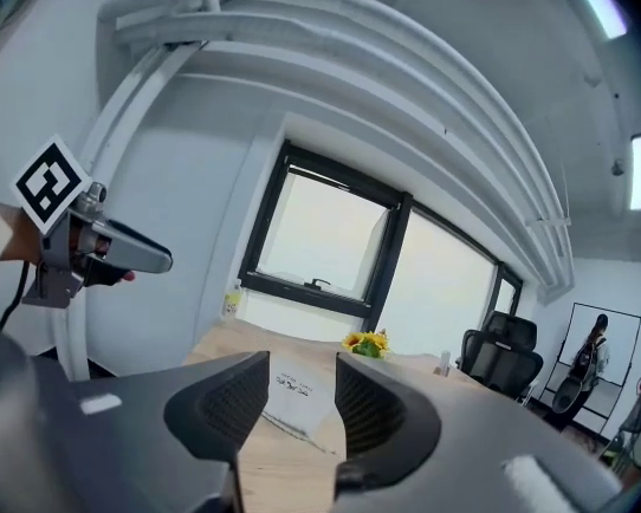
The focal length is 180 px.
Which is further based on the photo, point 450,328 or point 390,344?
point 450,328

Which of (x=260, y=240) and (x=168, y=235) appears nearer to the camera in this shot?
(x=168, y=235)

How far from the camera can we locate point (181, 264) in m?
0.645

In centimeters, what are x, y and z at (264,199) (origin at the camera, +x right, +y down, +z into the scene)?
(-32.3, -33.8, 98.7)

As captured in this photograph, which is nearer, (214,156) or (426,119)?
(214,156)

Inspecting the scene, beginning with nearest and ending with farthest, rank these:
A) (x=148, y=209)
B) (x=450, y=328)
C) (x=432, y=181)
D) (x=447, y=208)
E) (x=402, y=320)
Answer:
(x=148, y=209) < (x=432, y=181) < (x=447, y=208) < (x=402, y=320) < (x=450, y=328)

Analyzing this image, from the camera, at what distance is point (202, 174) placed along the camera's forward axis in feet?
2.176

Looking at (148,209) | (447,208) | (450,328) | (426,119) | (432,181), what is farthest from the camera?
(450,328)

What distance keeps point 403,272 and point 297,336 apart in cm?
91.7

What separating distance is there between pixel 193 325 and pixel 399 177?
1419mm

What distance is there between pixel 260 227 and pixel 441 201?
123.7cm

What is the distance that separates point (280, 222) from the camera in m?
1.111

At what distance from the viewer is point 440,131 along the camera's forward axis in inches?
31.33

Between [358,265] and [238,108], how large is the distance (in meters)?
1.186

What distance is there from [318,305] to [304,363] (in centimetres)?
53.9

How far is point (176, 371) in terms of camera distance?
0.192 ft

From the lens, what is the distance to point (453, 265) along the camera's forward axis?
147.7cm

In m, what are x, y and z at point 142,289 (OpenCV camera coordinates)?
(-0.815, 0.143, 0.586)

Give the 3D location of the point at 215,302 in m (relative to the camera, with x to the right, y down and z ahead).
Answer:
(-0.452, 0.196, 0.680)

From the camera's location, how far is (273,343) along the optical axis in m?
0.663

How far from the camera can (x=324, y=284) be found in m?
1.182

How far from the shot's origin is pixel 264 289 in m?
1.018

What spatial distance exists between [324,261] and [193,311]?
32.37 inches
